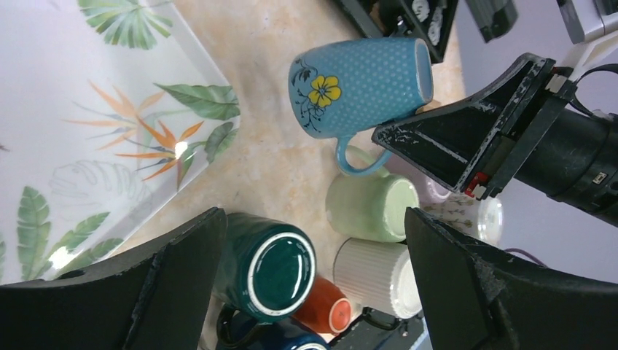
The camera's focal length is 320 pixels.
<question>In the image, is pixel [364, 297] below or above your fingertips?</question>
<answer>Below</answer>
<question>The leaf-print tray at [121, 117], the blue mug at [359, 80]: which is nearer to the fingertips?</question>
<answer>The blue mug</answer>
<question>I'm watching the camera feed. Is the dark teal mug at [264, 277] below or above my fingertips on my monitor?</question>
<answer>Below</answer>
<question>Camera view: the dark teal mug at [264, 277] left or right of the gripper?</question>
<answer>Left</answer>
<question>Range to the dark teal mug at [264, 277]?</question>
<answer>255 millimetres</answer>
